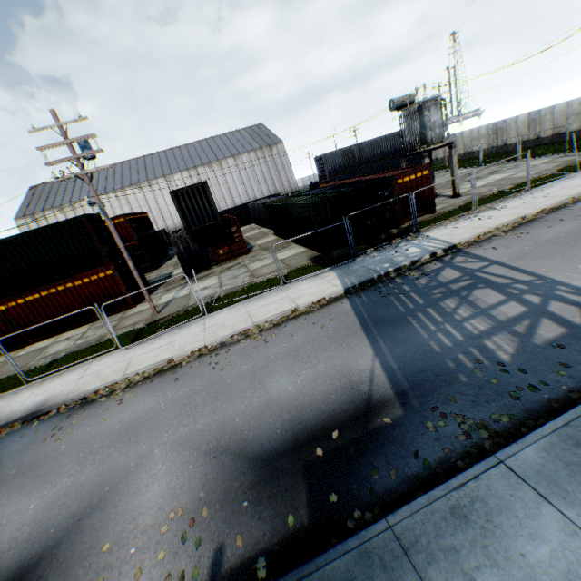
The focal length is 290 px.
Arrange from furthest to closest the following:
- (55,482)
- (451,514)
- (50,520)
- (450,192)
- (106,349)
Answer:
1. (450,192)
2. (106,349)
3. (55,482)
4. (50,520)
5. (451,514)

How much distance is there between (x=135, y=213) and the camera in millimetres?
31969

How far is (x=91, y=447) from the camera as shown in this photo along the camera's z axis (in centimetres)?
745

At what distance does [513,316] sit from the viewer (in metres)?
7.33

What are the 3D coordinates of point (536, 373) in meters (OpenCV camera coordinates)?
(4.74, 1.60, 5.61)

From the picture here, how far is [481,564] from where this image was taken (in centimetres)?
328

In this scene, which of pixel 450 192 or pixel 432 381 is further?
pixel 450 192

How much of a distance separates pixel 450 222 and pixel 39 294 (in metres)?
23.3

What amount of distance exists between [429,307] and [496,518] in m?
5.96

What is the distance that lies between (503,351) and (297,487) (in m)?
5.16

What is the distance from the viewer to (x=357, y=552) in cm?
371

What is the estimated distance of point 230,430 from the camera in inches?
259

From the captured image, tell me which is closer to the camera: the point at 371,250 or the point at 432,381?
the point at 432,381

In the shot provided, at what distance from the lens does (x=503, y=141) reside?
34844mm

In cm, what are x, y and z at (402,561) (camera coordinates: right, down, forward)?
(135, 327, 350)

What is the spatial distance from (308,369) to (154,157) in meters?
64.8

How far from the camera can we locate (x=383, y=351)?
7543 mm

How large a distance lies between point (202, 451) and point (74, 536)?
2472mm

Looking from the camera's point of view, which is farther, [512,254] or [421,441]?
[512,254]

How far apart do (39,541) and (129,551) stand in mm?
2169

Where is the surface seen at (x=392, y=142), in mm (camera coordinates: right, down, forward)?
(12755, -18424, 36281)

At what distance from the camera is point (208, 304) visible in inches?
580

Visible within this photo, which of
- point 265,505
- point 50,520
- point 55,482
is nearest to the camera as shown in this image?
point 265,505
